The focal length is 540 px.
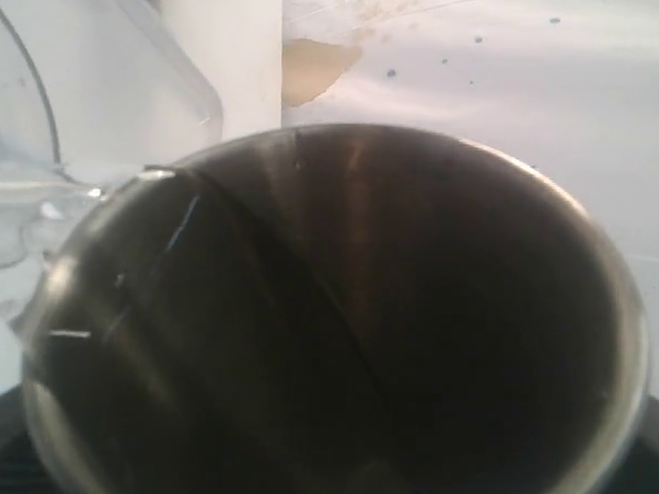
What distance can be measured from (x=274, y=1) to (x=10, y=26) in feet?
1.638

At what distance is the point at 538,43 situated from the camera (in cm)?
63.8

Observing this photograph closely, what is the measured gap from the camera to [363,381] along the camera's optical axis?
0.089 metres

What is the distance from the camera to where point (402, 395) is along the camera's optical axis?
0.284 feet

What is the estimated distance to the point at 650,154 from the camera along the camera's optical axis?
22.16 inches

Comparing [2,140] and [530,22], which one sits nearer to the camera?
[2,140]

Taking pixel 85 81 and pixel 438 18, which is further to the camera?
pixel 438 18

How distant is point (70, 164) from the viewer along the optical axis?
0.339m

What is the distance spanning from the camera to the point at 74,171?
341mm

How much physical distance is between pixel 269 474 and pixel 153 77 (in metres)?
0.435

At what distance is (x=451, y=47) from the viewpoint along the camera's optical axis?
0.677 metres

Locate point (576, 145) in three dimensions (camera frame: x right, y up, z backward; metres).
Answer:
(0.269, 0.111, -0.590)

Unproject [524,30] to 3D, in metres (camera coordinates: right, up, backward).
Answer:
(0.237, 0.263, -0.649)

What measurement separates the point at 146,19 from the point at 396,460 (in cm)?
45.3

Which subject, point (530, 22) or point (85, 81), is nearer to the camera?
point (85, 81)

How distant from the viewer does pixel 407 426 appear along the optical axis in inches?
3.00

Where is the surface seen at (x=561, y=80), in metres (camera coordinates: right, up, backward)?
(0.266, 0.191, -0.617)

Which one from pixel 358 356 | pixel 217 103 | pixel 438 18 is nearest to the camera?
pixel 358 356

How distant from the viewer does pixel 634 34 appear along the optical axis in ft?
1.980

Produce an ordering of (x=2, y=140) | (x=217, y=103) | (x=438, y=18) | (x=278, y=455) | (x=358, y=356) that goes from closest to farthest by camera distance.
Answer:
(x=278, y=455)
(x=358, y=356)
(x=2, y=140)
(x=217, y=103)
(x=438, y=18)

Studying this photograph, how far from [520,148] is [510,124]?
1.28 inches

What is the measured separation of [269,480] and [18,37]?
0.348 meters
